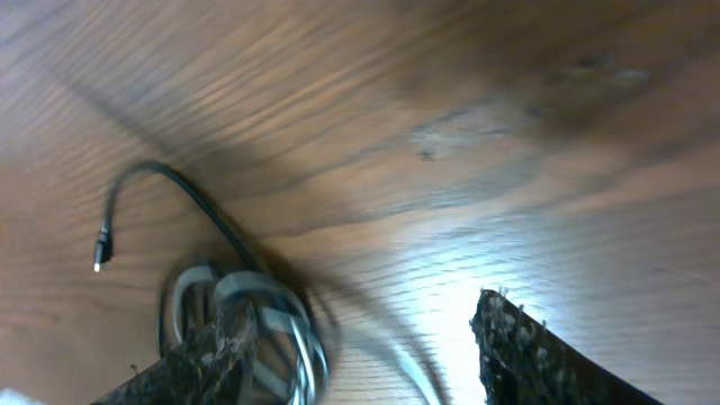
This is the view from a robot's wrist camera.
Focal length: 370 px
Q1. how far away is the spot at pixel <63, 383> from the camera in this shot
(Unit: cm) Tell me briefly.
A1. The depth is 36.5 centimeters.

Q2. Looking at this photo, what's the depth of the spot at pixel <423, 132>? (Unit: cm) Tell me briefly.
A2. The camera is 15.8 centimeters from the spot at pixel <423, 132>.

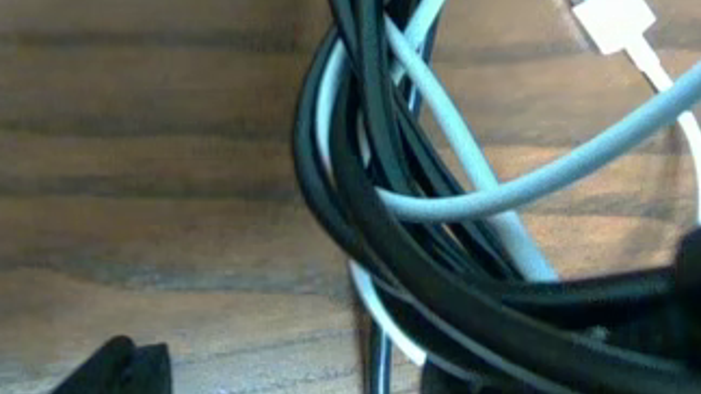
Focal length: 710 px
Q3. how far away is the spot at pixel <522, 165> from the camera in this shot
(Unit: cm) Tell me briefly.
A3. The depth is 15.9 centimeters.

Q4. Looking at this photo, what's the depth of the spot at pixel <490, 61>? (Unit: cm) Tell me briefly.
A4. The camera is 15.6 centimeters from the spot at pixel <490, 61>.

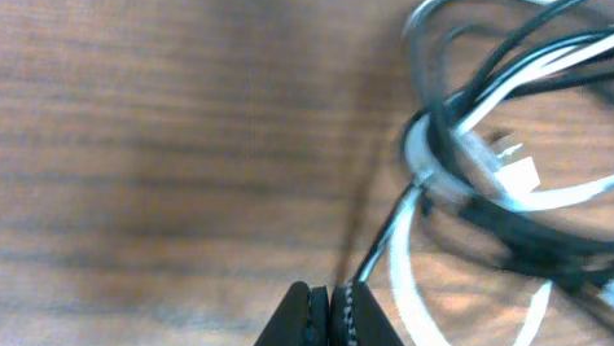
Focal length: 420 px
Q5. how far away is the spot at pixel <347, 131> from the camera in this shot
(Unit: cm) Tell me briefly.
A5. The depth is 16.6 centimeters.

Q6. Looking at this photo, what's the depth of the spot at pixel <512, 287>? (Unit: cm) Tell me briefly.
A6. The camera is 17.9 centimeters from the spot at pixel <512, 287>.

